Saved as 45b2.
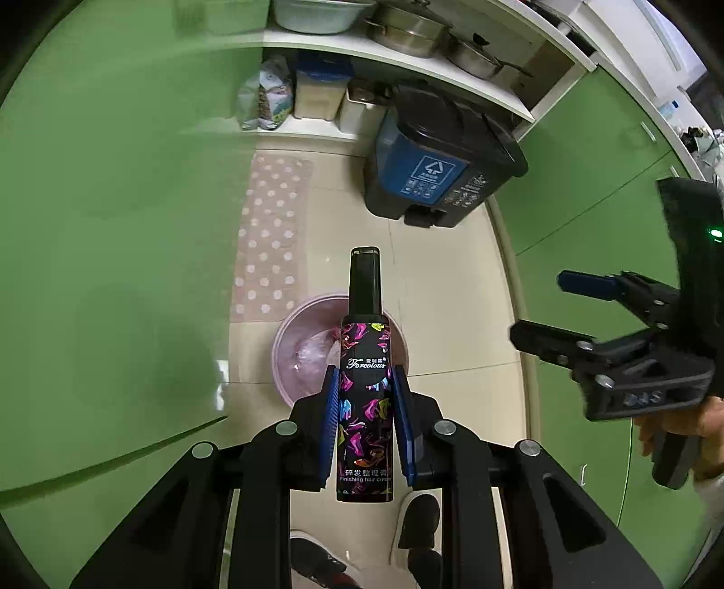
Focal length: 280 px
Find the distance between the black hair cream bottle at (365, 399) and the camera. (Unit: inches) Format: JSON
{"value_in": 4.5}
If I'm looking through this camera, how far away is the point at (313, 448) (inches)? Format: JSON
{"value_in": 3.0}
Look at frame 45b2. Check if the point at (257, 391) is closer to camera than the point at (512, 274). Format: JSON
{"value": true}
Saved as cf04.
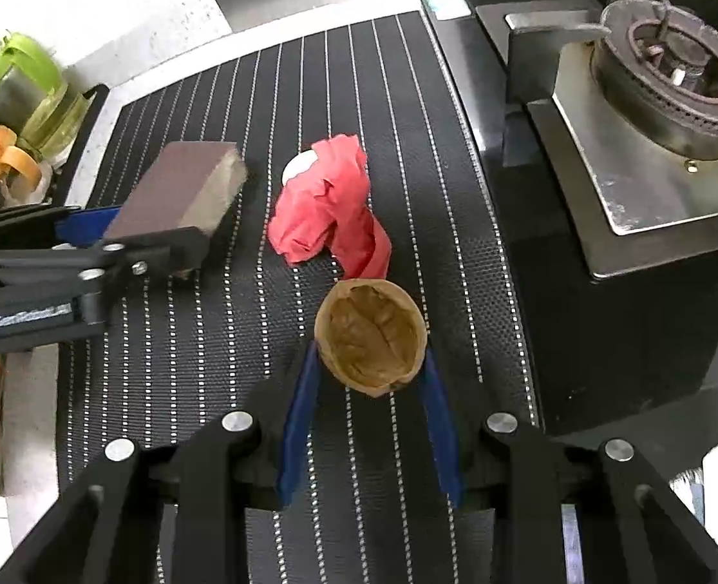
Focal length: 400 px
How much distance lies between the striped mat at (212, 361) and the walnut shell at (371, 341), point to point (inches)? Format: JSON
{"value_in": 4.4}
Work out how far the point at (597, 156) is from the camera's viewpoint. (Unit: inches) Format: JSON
{"value_in": 6.6}
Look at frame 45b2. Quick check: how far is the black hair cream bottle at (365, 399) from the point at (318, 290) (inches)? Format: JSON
{"value_in": 24.9}
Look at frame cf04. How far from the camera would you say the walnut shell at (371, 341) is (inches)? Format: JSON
{"value_in": 4.9}
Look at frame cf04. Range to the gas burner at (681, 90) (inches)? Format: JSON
{"value_in": 5.3}
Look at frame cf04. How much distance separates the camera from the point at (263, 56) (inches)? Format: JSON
{"value_in": 11.2}
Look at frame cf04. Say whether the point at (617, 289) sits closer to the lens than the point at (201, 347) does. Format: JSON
{"value": true}
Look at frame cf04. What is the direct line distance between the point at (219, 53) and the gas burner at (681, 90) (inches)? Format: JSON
{"value_in": 14.5}
